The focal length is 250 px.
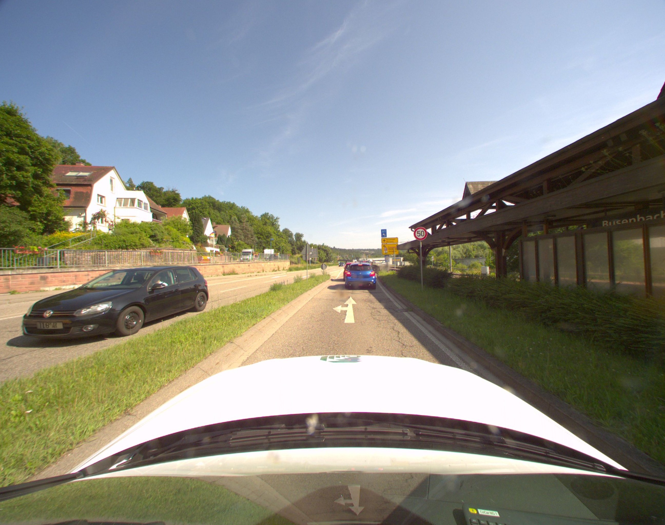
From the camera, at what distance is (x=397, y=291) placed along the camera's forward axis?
11164 mm

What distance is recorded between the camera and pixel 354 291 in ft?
40.7

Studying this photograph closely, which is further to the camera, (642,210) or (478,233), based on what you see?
(478,233)

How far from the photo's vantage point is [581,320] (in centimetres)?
449

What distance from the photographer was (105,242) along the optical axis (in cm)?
2189

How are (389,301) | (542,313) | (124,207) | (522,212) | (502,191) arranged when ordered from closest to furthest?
(542,313), (522,212), (389,301), (502,191), (124,207)

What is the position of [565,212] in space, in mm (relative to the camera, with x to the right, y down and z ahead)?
(6406, -1338, 6973)

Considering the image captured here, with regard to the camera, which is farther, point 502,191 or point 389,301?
point 502,191

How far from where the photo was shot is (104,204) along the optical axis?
98.4 feet

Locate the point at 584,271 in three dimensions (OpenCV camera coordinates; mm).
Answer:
(5776, 249, 5817)

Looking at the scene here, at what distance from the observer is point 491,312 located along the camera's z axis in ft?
20.6

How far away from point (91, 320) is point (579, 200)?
401 inches

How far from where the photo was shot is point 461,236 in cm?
1318

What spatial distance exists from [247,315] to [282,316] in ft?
2.98

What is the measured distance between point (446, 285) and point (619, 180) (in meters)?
5.91

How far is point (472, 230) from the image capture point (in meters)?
10.6

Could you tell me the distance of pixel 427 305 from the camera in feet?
23.3

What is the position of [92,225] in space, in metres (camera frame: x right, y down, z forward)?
(-23.60, -3.37, 23.96)

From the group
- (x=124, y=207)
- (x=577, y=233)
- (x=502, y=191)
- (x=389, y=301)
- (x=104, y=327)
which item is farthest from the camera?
(x=124, y=207)

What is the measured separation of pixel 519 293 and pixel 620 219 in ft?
9.97

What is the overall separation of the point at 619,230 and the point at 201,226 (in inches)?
2761

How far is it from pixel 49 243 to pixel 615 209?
36016 mm
